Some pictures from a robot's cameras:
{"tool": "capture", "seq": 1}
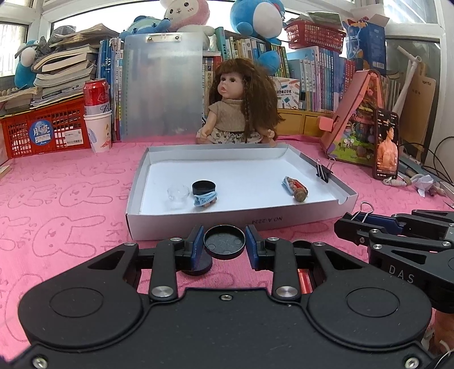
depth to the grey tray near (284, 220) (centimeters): 24
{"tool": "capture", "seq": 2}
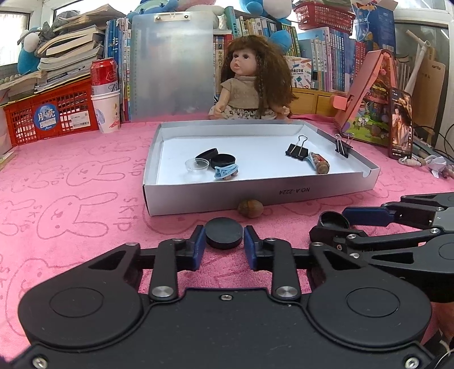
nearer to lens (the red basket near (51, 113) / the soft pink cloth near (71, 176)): soft pink cloth
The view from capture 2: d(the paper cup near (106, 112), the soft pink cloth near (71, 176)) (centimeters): 23
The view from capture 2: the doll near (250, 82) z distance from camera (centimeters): 46
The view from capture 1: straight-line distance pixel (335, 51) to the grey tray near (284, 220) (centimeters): 71
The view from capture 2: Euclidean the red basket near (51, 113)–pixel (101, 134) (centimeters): 21
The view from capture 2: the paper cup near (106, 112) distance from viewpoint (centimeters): 43
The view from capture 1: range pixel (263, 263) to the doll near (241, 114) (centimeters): 45
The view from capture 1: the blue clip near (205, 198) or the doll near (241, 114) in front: blue clip
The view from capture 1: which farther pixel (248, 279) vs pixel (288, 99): pixel (288, 99)
